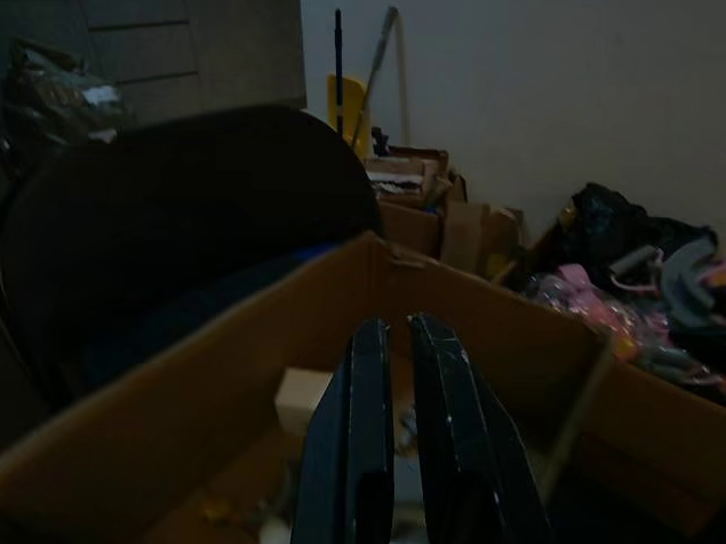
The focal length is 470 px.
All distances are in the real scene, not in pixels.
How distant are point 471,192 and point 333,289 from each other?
875mm

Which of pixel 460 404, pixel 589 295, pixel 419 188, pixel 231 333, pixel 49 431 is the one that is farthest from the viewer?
pixel 419 188

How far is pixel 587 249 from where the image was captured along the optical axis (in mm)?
924

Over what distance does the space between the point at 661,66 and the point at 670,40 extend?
0.044 m

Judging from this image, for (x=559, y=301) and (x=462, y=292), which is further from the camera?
(x=559, y=301)

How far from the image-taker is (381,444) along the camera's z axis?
0.233ft

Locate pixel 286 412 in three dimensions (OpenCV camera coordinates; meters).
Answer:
(-0.080, 0.147, 0.492)

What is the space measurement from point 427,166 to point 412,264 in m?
0.717

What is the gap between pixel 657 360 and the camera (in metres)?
0.732

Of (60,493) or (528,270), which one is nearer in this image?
(60,493)

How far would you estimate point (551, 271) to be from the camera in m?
0.987

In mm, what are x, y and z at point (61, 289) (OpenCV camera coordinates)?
(-266, 16, 414)

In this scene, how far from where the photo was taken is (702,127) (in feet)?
2.847

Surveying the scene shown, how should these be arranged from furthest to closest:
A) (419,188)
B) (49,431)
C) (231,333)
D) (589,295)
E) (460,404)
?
(419,188) → (589,295) → (231,333) → (49,431) → (460,404)

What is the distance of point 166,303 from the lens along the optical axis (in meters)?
0.466

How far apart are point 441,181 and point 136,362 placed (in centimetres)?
94.6

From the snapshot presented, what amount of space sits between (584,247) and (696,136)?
285mm

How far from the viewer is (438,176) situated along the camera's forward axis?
122.1cm

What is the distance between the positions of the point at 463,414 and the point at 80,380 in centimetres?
43.7

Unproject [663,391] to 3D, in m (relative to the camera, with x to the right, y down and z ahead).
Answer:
(0.454, 0.180, 0.701)

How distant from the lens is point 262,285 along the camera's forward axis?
0.496 m

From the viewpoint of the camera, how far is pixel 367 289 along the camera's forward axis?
59.8 cm

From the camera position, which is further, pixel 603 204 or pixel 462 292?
pixel 603 204
